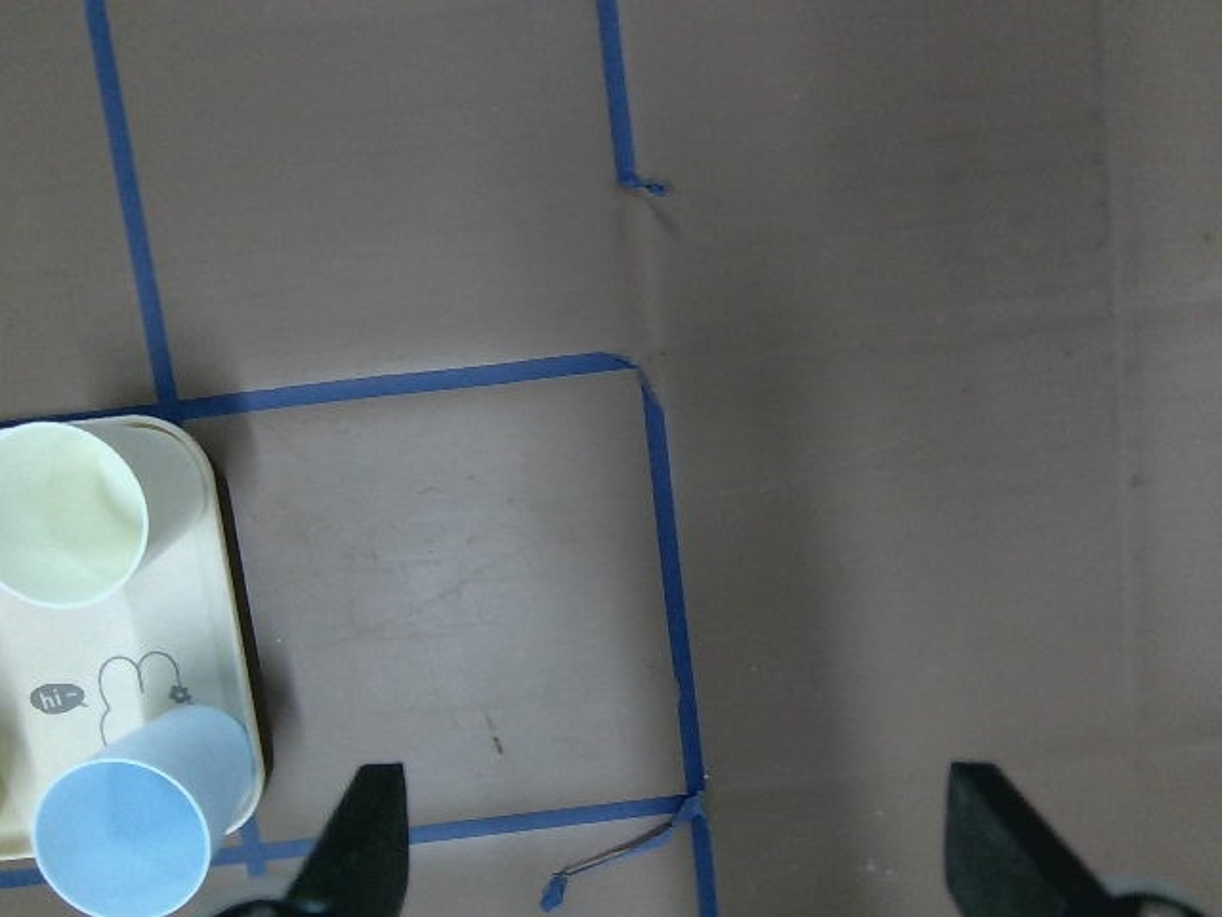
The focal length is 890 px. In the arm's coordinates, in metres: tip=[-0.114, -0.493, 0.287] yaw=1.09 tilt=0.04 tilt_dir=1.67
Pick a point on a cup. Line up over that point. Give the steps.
Cup: pixel (128, 830)
Where the gripper would land: (626, 520)
Offset right in the picture ≈ -0.246 m
Offset up in the picture ≈ -0.140 m
Picture right, in the arm's axes = (cos(yaw), sin(yaw)) = (cos(1.09), sin(1.09)) = (0.462, 0.887)
Picture up, in the arm's axes = (-sin(yaw), cos(yaw)) = (-0.887, 0.462)
Move = offset right × picture right + offset up × picture up = -0.246 × (0.462, 0.887) + (-0.140) × (-0.887, 0.462) = (0.011, -0.283) m
Goal = tip + move = (-0.114, -0.493) + (0.011, -0.283) = (-0.103, -0.776) m
Distance to move = √(0.011² + (-0.283)²) = 0.283 m
Lined up before the move (within 0.02 m)? 0.283 ≥ 0.02, so no
